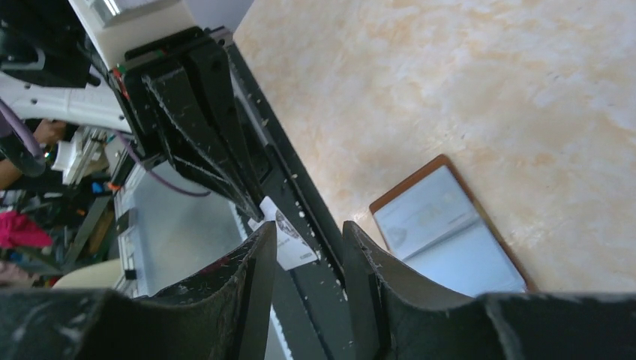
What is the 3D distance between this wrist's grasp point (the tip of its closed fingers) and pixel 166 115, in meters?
0.124

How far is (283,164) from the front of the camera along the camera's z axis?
500mm

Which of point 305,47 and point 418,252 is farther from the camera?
point 305,47

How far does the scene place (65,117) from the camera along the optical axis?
42.0cm

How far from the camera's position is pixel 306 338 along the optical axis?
405 millimetres

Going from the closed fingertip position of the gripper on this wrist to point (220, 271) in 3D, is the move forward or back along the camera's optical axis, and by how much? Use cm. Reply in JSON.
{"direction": "back", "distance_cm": 6.1}

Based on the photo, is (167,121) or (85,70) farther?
(85,70)

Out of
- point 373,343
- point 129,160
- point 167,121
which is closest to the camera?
point 373,343

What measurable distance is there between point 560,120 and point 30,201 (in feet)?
10.464

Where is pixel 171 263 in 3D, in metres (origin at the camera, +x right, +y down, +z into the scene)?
(-0.305, 0.169, 0.671)

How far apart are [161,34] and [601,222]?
332 mm

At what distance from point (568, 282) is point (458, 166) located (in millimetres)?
131

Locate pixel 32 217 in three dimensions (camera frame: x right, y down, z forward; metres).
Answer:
(-2.193, 0.274, 2.458)

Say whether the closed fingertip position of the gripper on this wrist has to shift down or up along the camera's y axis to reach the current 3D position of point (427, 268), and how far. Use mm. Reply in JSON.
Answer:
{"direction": "down", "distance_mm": 63}

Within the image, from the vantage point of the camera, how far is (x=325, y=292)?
402 mm

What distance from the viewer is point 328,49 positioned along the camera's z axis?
1.553 feet

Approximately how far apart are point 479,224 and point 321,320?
0.724 feet

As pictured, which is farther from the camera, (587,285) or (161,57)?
(587,285)

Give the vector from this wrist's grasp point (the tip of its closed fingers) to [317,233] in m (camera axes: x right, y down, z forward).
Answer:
(0.003, 0.048, 0.281)

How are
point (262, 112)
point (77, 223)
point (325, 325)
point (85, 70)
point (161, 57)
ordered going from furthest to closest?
point (77, 223) → point (262, 112) → point (325, 325) → point (85, 70) → point (161, 57)

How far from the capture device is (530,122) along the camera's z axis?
0.937ft

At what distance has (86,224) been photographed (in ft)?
9.824

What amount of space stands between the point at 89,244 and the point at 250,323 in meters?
3.826

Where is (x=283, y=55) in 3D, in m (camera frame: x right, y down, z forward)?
(-0.058, -0.213, 0.545)

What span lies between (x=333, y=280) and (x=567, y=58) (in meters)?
0.322

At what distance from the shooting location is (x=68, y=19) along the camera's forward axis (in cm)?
20.6

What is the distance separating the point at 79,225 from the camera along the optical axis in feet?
9.919
